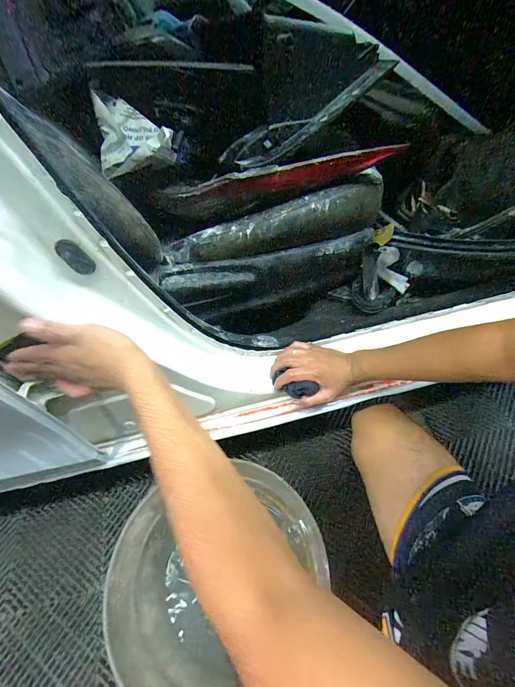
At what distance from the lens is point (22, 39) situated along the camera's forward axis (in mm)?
395

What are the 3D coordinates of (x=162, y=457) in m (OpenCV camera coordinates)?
(-0.085, 0.102, 0.288)

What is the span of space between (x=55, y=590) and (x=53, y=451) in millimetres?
466

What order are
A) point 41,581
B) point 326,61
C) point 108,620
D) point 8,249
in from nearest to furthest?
point 8,249 → point 108,620 → point 326,61 → point 41,581

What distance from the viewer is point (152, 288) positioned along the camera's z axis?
44.8cm

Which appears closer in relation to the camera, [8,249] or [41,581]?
[8,249]

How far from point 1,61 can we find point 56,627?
0.967m

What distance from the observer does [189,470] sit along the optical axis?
0.273 m

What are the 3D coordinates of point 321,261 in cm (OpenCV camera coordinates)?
(12.2, -15.7, 61.3)

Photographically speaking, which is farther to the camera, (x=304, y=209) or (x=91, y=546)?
(x=91, y=546)

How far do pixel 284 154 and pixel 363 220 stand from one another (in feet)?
0.617

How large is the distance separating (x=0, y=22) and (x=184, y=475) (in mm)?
548

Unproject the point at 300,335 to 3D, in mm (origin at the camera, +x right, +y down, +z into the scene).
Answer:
(84, -16, 632)

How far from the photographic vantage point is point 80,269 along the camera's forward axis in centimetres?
38.6

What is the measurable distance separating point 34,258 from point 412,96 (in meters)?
0.642

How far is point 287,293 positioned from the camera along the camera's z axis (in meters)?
0.649

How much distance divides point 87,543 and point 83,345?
2.140ft

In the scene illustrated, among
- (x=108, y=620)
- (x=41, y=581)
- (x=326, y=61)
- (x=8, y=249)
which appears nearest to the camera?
(x=8, y=249)

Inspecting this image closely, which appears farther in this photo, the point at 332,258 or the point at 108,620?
the point at 332,258

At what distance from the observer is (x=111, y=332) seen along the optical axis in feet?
1.160

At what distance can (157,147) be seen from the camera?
1.580 feet

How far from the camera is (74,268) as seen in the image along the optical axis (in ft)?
1.255

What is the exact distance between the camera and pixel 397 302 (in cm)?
71.2
